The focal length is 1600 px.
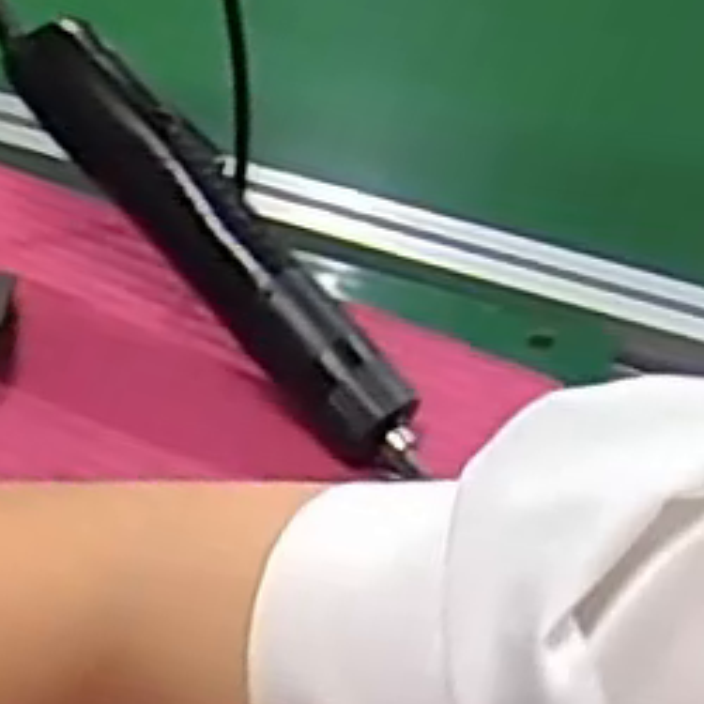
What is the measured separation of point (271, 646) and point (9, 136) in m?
0.437

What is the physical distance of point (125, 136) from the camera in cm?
55.7

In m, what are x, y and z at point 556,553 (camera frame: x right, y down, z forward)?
(0.035, 0.035, 0.284)

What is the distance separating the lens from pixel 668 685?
277mm

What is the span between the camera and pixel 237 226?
545 millimetres

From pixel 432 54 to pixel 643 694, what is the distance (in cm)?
125.3

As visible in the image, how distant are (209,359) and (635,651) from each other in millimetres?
309

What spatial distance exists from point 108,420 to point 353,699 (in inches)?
9.84

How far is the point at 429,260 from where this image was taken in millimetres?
659

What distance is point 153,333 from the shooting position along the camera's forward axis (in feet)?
1.893

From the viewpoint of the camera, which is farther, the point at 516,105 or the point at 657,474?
the point at 516,105

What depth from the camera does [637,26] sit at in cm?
148.6

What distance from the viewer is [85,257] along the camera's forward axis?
1.998ft

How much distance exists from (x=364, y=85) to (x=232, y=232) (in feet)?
3.287

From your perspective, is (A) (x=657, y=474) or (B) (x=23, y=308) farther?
(B) (x=23, y=308)

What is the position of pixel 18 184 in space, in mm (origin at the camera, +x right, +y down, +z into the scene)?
(-135, -68, 640)

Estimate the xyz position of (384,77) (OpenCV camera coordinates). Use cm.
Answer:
(3.1, -26.0, 151.5)

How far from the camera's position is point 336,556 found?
0.304 metres

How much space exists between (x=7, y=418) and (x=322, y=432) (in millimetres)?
104

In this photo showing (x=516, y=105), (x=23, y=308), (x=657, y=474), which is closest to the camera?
(x=657, y=474)

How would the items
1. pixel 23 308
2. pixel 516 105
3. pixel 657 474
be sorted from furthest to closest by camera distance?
pixel 516 105, pixel 23 308, pixel 657 474

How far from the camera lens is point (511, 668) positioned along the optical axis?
0.280 m
